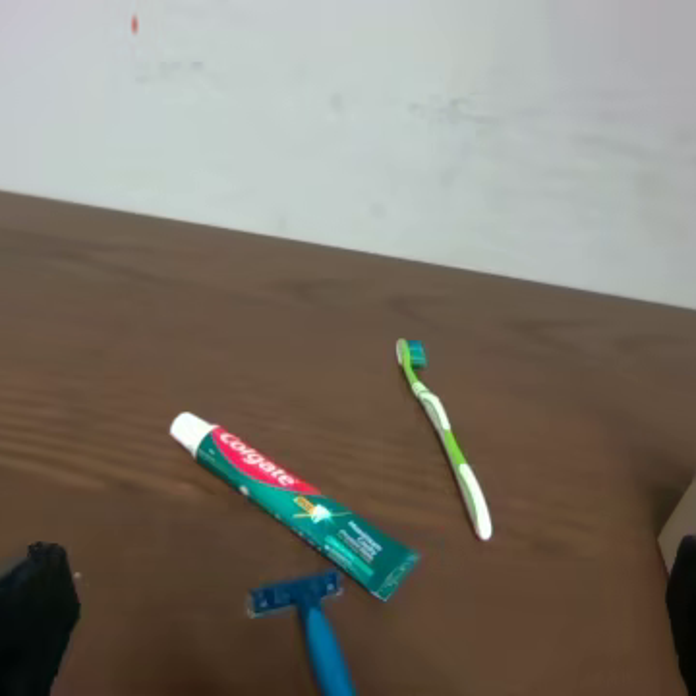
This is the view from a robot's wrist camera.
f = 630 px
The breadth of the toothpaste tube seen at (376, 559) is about 2.3 cm.
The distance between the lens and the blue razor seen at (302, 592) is 28.1 cm.
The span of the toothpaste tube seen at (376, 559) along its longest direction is 14.5 cm.
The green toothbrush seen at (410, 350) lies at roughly 45.3 cm from the camera.
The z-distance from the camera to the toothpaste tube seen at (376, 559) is 29.2 cm.
